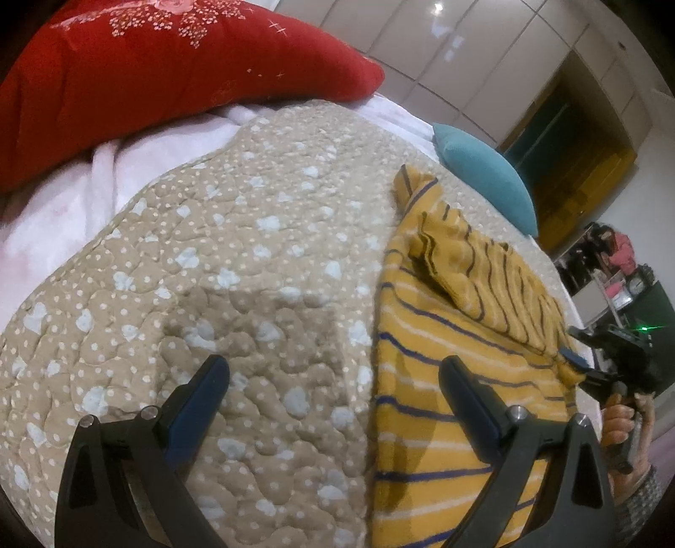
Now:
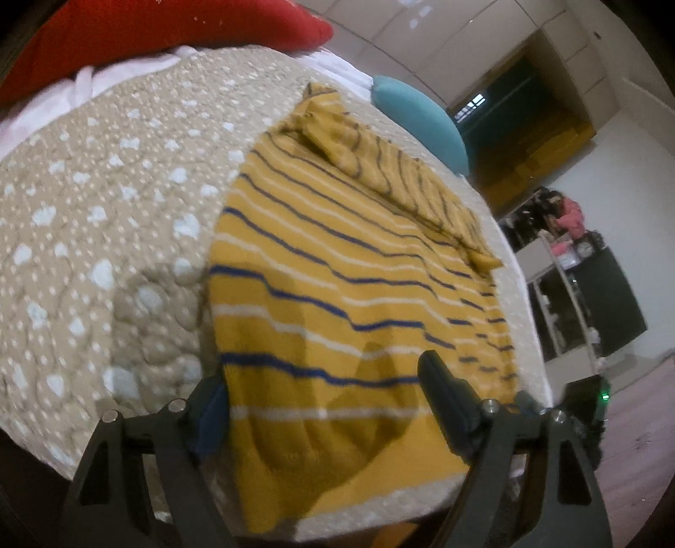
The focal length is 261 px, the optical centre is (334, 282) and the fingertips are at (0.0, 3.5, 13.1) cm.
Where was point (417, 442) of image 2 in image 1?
out of view
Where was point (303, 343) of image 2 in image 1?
out of view
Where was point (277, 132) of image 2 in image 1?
[395, 273]
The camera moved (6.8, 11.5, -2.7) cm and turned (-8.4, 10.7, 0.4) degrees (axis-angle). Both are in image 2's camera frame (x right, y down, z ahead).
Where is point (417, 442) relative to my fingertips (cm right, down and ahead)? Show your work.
Match in image 1: out of view, so can't triangulate
Estimated depth ≈ 12.7 cm
Right of the camera ≈ 4.9 cm
Down from the camera ≈ 9.4 cm
From the fingertips = (right, down, depth) - fingertips = (4.9, 9.4, 12.7) - (0.0, 3.5, 13.1) = (4.9, 5.9, -0.4) cm
If I closed now, would that point be between the fingertips? no
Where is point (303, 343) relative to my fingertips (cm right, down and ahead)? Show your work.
Match in image 1: out of view, so can't triangulate
Estimated depth ≈ 12.3 cm
Right of the camera = (x - centre x) * depth / focal length = (303 - 334) * 12.3 / 261 = -1.5 cm
Down from the camera = (y - centre y) * depth / focal length = (343 - 282) * 12.3 / 261 = 2.9 cm
From the fingertips = (right, down, depth) - fingertips = (-1.5, 2.9, 12.3) - (0.0, 3.5, 13.1) = (-1.5, -0.6, -0.8) cm
If I closed now, would that point be between the fingertips? yes
